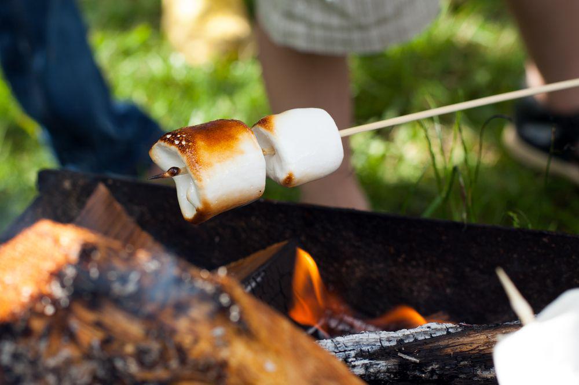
<question>Camera-to-wooden skewer at 516,298 range?</question>
<answer>Approximately 9 inches</answer>
<question>At what distance from the camera does the toasted marshmallow at 212,166 appear?</question>
<answer>Approximately 11 inches</answer>
<question>Relative to the burning wood at 422,354, how far back does the spot at 365,223 sit?</question>
<answer>Approximately 3 inches</answer>
<question>What depth does the camera see the spot at 552,252 at?</question>
<answer>Approximately 14 inches</answer>
<question>Estimate depth: the spot at 420,286.</question>
<answer>Approximately 15 inches</answer>
